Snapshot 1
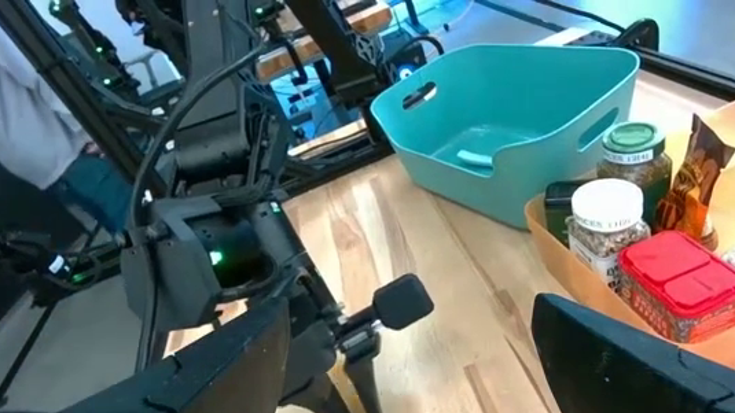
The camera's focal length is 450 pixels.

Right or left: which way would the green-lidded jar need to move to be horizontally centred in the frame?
left
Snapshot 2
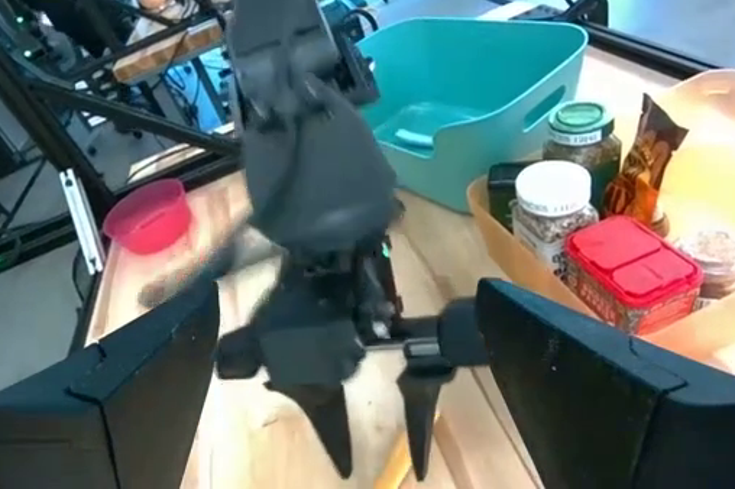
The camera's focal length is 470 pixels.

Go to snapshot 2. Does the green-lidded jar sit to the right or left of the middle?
right
